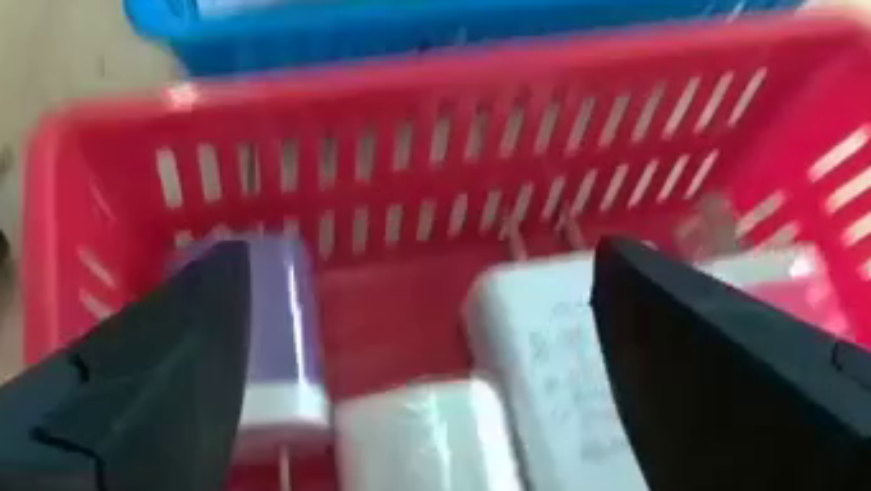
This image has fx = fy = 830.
[request] If this photo were mirrored horizontally, would the purple-and-white block seen at (272, 338) appear to the left or right of the white cylinder-shaped plug?
[reply] Right.
[request] If you swept your eyes down from the top edge of the picture, which of the purple-and-white block seen at (272, 338) or the white cylinder-shaped plug would you come to first?
[reply] The purple-and-white block.
[request] If detections are sorted by top-left-origin y in ascending order, which comes first, the purple-and-white block seen at (272, 338) or the white cylinder-shaped plug?
[reply] The purple-and-white block.
[request] From the camera's view, to catch the white cylinder-shaped plug before it topples sideways into the flat white block seen at (573, 359), put the support on its left or right side?
[reply] Right.
